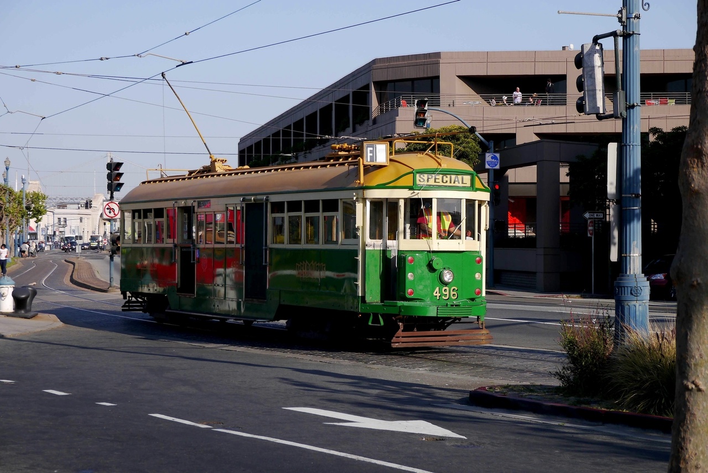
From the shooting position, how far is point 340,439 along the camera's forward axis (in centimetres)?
772

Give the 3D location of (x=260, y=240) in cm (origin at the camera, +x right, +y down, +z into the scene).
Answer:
(-189, 9, 1639)

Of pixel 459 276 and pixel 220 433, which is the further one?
pixel 459 276

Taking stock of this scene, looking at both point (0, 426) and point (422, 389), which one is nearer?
point (0, 426)

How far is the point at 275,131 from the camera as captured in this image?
7388 cm

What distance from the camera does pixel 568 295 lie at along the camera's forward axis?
1300 inches

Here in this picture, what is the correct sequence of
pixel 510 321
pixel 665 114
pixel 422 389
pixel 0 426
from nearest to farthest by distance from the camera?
pixel 0 426 < pixel 422 389 < pixel 510 321 < pixel 665 114

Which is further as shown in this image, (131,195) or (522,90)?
(522,90)

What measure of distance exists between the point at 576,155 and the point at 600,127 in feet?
37.7

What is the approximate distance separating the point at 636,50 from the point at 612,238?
2.51 metres

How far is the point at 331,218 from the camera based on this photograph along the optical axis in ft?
48.8

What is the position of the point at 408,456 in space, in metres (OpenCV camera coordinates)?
(0.48, 1.93, 7.10)

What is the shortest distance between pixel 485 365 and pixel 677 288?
30.5 ft

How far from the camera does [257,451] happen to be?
714 cm

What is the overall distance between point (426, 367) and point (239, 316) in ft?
16.9

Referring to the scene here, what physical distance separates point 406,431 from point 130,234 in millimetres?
14543

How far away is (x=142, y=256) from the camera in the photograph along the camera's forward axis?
20.2m

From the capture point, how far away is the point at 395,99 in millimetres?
47406

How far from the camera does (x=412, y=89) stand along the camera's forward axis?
50.7m

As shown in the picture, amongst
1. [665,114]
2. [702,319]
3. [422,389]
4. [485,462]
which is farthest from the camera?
[665,114]

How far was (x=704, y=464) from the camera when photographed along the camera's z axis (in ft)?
12.9

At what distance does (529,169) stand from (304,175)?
36524 mm

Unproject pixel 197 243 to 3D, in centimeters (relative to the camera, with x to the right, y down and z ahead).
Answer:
(-351, 16, 1812)
